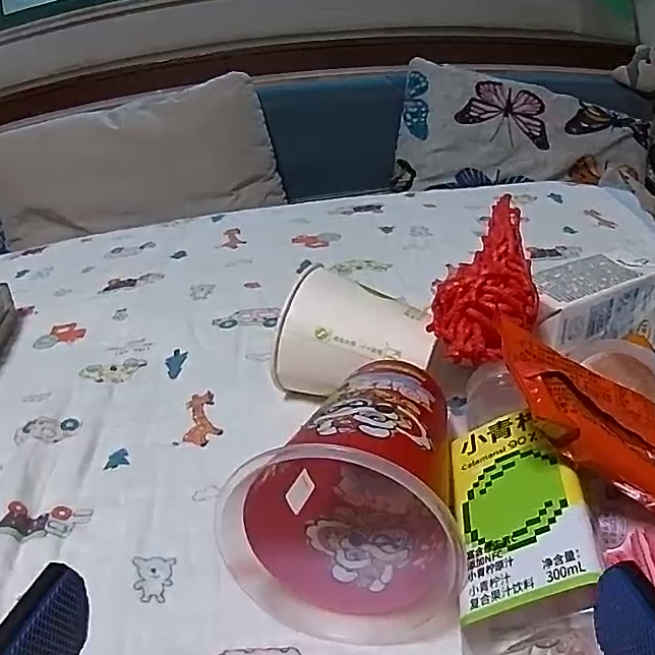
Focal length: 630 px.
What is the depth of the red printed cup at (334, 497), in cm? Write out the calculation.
Real size ~ 9.7 cm
Opposite edges: (323, 404), (351, 641)
Apparent size = sqrt((351 - 323)**2 + (641 - 404)**2) = 239 px
Distance from the camera = focal length * real size / apparent size = 630 * 9.7 / 239 = 25.6 cm
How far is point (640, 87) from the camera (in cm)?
130.0
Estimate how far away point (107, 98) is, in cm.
142.7
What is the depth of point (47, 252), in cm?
62.5
